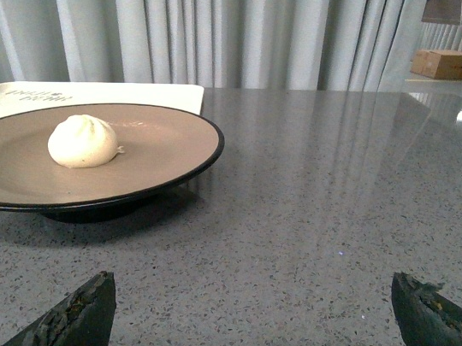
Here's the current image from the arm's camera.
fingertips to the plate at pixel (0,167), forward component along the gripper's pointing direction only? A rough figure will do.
17 centimeters
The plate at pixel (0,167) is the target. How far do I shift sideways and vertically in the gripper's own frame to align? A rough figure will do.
left: 18 centimeters, then down: 4 centimeters
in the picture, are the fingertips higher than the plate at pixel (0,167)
no
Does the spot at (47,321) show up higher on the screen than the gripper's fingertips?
no
